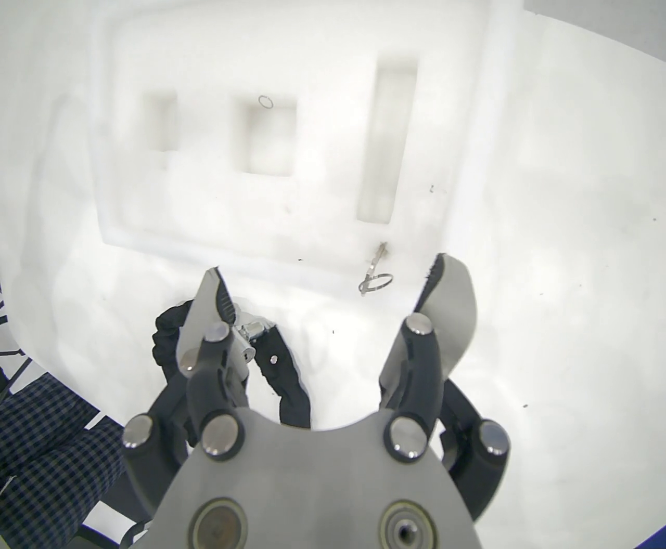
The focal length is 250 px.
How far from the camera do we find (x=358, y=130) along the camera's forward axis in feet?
0.55

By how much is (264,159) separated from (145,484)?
0.19 meters

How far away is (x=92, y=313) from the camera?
334mm

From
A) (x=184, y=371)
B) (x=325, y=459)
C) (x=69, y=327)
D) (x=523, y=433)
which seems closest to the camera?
(x=325, y=459)

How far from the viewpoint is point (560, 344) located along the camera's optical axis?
0.613 ft

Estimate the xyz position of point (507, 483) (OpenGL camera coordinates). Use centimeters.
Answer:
(18.7, -21.9, -22.9)

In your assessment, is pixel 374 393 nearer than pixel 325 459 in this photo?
No

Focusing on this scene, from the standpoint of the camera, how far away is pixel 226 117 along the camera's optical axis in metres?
0.19

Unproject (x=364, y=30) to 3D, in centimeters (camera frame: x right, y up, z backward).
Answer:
(2.7, 15.3, -15.0)

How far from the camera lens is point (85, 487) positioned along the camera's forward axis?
53.8cm

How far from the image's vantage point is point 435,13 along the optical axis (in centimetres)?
14.3

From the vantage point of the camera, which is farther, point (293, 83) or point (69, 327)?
point (69, 327)

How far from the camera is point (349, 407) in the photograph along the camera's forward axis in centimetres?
25.8

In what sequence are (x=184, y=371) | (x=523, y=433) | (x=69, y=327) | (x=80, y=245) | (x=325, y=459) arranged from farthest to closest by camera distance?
(x=69, y=327), (x=80, y=245), (x=523, y=433), (x=184, y=371), (x=325, y=459)

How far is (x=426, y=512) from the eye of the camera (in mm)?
48

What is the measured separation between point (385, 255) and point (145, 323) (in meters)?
0.30

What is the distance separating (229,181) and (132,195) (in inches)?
4.25

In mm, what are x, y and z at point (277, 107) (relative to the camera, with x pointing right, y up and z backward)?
(-34, 116, -177)

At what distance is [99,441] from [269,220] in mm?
813

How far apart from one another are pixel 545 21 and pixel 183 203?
29.9 centimetres

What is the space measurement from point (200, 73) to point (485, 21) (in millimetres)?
205

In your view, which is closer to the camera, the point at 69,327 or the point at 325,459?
the point at 325,459

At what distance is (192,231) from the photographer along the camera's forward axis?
0.737 ft
